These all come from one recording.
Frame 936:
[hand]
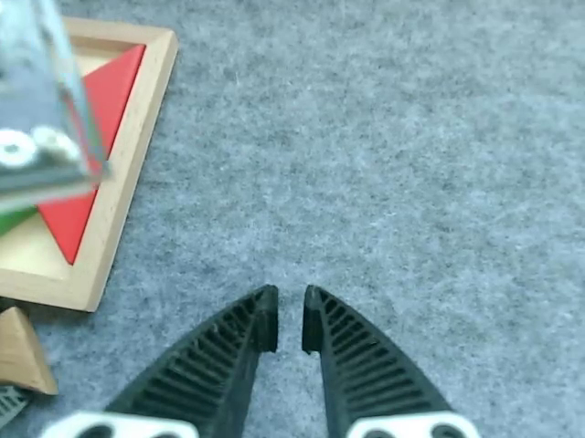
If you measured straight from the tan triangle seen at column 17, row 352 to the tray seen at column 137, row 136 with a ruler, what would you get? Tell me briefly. Looks like 8.8 cm.
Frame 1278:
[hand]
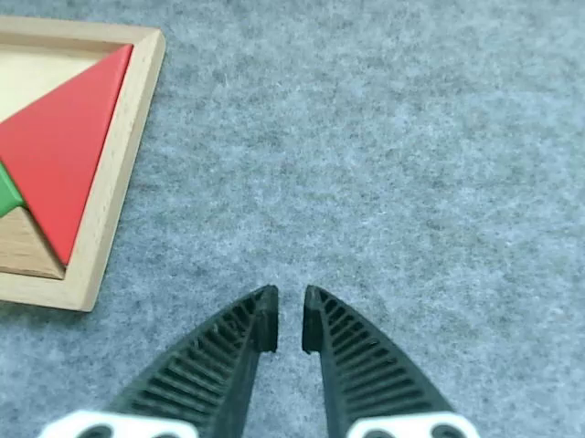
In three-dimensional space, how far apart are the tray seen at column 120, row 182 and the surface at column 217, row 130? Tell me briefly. ~4.4 cm
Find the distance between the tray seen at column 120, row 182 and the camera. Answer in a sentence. It's 16.0 cm away.
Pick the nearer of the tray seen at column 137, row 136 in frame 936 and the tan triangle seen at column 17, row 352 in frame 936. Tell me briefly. Should be the tan triangle.
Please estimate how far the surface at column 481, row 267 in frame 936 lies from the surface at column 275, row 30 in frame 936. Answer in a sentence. That's roughly 13.4 cm.
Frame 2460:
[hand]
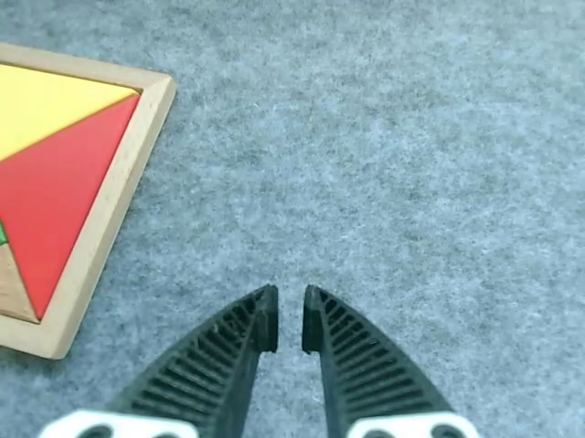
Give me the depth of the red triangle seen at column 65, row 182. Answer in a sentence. That's 16.3 cm.
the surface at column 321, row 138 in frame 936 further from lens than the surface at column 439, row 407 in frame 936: Yes
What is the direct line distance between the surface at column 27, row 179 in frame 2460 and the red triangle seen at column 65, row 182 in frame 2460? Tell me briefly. 1.5 cm or so.
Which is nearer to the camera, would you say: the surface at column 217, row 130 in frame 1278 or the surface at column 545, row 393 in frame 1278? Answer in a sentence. The surface at column 545, row 393 in frame 1278 is closest.
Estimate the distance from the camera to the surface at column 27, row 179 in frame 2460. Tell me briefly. Close to 16.4 cm.
